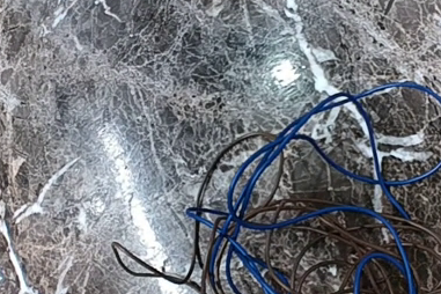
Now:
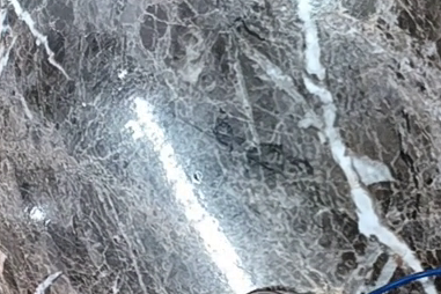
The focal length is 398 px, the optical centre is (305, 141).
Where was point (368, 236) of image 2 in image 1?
[321, 92]
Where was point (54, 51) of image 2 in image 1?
[111, 6]
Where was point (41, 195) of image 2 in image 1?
[77, 100]
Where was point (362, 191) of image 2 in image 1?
[317, 66]
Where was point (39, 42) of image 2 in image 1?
[98, 2]
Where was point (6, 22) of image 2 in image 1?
out of view
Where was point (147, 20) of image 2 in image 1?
out of view
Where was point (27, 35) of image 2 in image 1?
out of view
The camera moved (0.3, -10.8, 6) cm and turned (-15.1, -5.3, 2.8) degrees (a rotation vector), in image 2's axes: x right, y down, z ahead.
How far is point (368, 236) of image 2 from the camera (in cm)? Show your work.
Match in image 1: (321, 92)
Lens distortion: small
With the camera's turn undone = (321, 92) rotated by (15.1, 5.3, -2.8) degrees = (355, -23)
Disparity in y = -23 - 236 = -259 px
Pixels from centre = -23 - 141 = -164 px
Depth = (focal length * move down - pixels from centre * move ahead) / disparity = (398 * (-10.8) - (-164) * 6) / (-259) = (-4298.4 - (-984)) / (-259) = -3314.4 / (-259) = 12.8 cm
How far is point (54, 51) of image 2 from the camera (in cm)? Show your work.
Match in image 1: (111, 6)
Lens distortion: too large to triangulate
Estimated depth: about 16.8 cm
